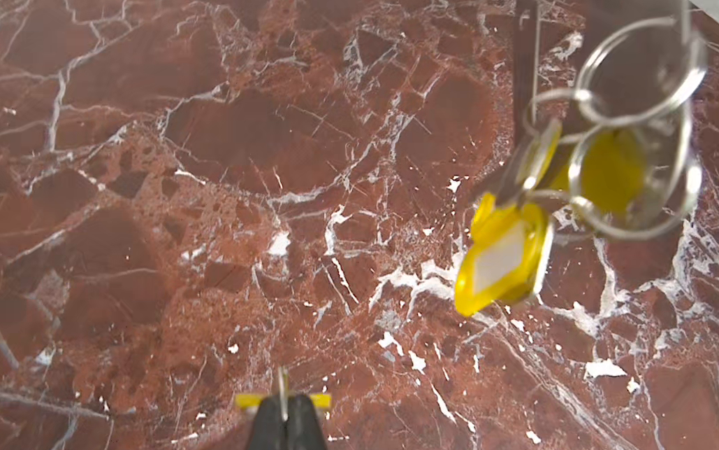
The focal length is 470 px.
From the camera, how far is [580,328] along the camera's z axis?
1.273ft

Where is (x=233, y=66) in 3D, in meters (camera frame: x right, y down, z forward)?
(-0.120, -0.140, 0.421)

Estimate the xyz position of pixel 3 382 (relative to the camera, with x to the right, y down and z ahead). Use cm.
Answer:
(-22.9, 9.5, 28.6)

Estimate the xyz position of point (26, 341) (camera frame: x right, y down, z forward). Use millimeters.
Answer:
(-224, 73, 298)

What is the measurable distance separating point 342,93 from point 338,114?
0.076ft

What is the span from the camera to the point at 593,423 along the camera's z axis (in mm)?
362

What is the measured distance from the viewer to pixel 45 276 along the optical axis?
315 mm

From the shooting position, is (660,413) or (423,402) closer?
(423,402)

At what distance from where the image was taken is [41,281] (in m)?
0.313

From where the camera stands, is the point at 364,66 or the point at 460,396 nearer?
the point at 460,396

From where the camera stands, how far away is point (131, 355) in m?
0.309

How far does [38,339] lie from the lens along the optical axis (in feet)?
0.983

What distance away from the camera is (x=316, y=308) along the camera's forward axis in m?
0.350

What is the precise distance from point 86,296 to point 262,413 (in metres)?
0.287

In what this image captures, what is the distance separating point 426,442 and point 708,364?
0.220 metres

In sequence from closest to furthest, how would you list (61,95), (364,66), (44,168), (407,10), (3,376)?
(3,376) < (44,168) < (61,95) < (364,66) < (407,10)

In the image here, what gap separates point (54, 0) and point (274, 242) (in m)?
0.330

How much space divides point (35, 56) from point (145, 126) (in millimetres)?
133

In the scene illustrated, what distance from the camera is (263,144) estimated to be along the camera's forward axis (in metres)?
0.395

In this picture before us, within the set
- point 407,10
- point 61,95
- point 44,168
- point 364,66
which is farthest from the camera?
point 407,10

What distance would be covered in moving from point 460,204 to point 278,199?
0.496 ft

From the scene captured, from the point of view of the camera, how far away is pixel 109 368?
0.996 feet
